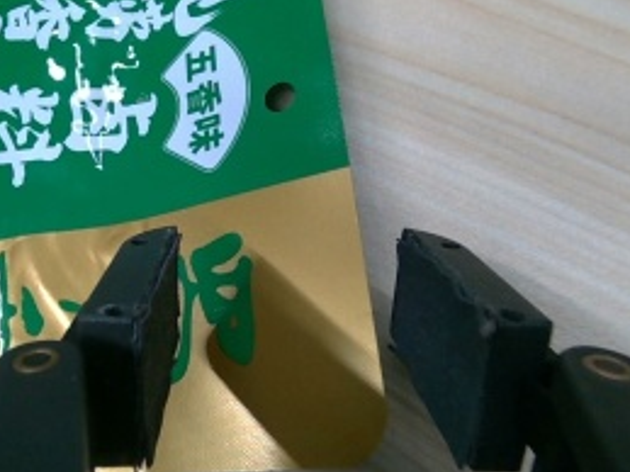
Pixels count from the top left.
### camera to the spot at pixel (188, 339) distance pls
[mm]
119

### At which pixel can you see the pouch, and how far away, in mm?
(86, 120), 134 mm

